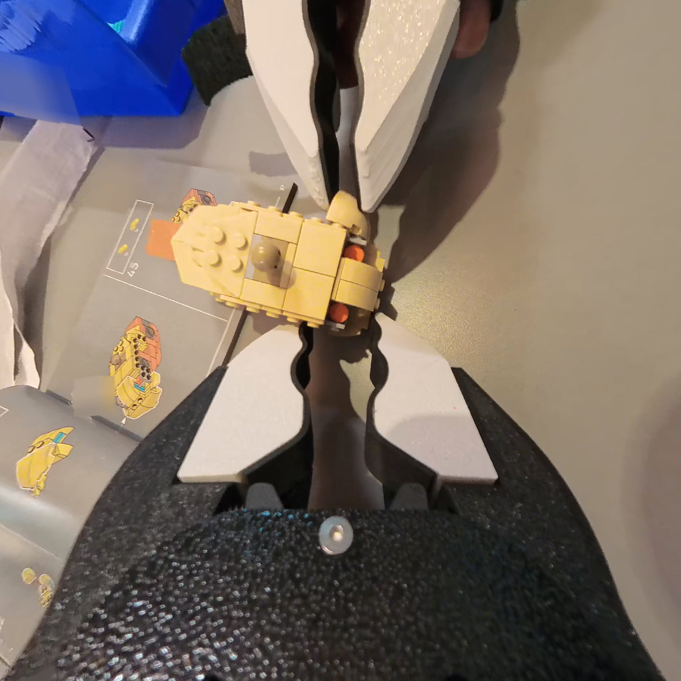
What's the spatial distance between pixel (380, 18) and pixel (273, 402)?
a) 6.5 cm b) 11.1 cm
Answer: b
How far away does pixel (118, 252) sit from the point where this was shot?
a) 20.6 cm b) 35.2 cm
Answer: a
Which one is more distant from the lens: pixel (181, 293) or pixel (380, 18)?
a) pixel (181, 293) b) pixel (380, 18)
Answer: a
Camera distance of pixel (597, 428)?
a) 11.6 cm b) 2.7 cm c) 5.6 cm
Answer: a
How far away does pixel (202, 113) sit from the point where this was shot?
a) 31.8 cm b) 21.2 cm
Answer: b
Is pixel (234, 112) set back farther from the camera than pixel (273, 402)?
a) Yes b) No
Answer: a
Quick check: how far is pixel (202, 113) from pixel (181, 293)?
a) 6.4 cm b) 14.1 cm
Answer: b
